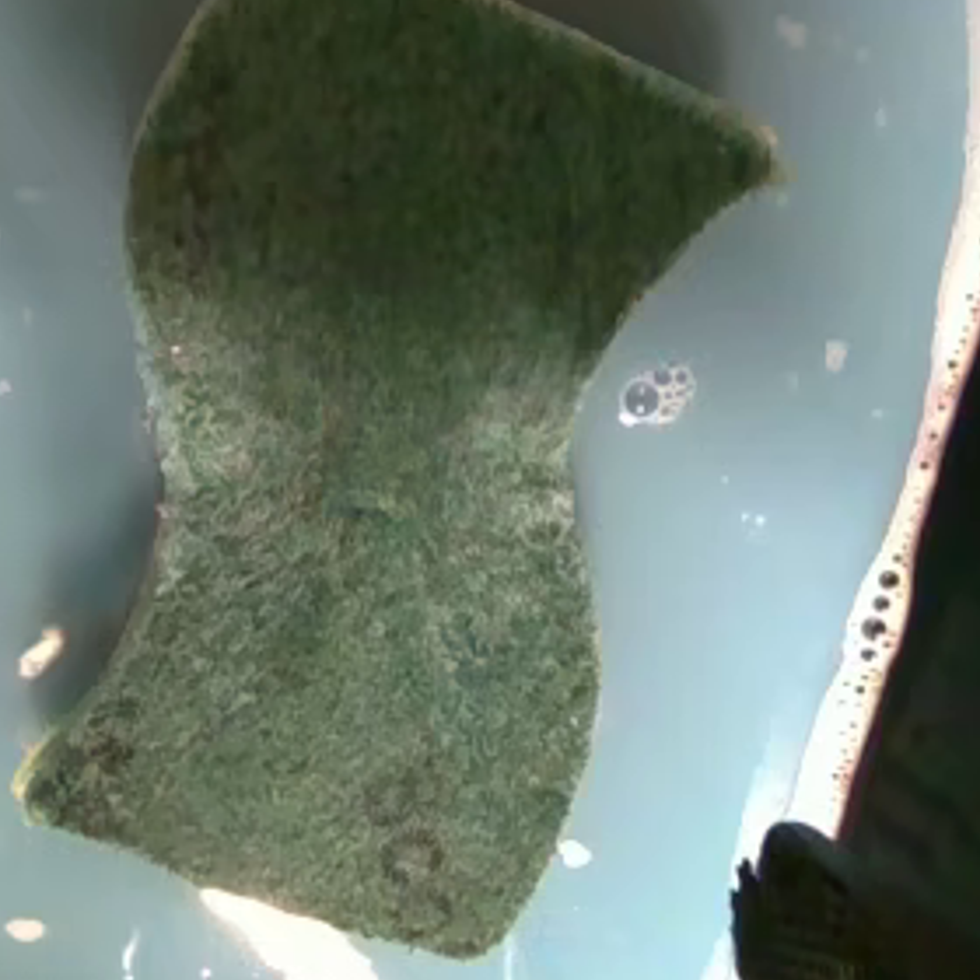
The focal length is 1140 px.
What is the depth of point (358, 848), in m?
0.144
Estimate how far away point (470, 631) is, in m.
0.142
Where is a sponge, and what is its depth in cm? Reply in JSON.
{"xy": [428, 180], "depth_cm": 12.7}
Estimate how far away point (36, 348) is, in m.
0.155
